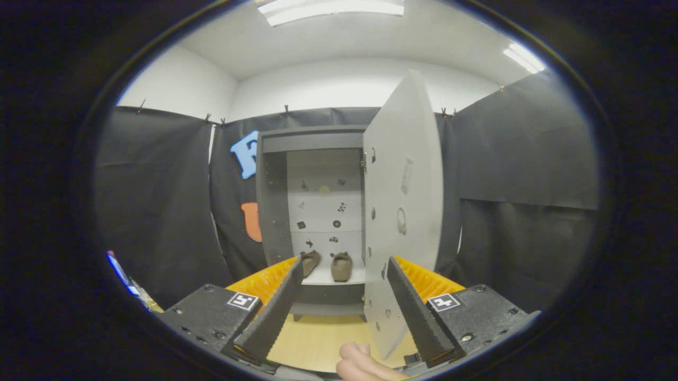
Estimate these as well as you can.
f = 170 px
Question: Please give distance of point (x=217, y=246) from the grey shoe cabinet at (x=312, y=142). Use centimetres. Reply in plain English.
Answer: The distance is about 113.7 cm.

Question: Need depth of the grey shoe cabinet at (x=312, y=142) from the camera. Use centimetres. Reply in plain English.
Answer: Looks like 51.4 cm.

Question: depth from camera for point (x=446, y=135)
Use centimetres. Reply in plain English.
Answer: 104.0 cm from the camera.

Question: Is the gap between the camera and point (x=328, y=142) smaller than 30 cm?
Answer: No.

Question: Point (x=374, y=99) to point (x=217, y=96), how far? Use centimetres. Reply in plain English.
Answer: 177.6 cm or so.

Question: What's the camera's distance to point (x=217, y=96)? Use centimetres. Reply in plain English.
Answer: That's 123.8 cm.

